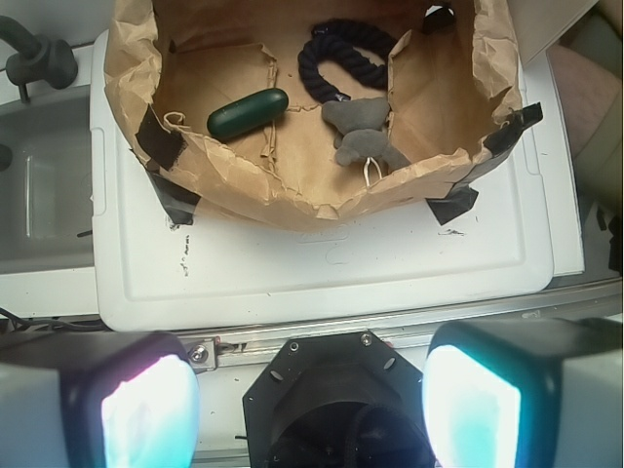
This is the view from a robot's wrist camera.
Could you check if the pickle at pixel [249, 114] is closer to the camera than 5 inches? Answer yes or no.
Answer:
No.
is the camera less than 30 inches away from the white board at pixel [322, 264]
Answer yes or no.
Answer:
Yes.
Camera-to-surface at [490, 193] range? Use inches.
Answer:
Around 11.0 inches.
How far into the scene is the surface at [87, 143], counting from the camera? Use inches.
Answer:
Around 11.7 inches.
